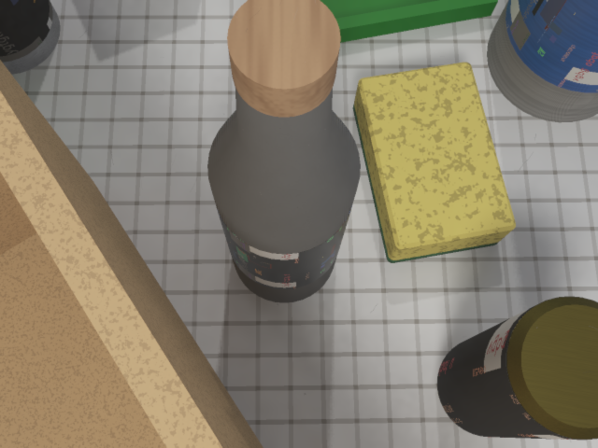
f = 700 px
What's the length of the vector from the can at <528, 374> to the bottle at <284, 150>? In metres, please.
0.124
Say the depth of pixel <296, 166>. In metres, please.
0.233
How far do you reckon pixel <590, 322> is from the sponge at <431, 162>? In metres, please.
0.146
